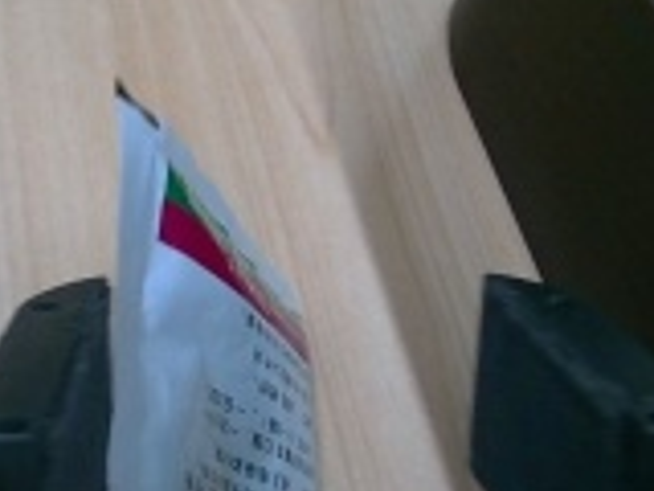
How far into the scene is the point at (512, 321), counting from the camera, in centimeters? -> 9.2 cm from the camera.
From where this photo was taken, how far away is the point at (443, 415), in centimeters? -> Around 17.5 cm.
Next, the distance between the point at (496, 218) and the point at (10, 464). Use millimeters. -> 150 mm or so.
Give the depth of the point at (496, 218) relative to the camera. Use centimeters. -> Roughly 20.1 cm from the viewpoint.
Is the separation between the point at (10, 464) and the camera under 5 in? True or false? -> True
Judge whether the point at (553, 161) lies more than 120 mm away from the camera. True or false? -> True
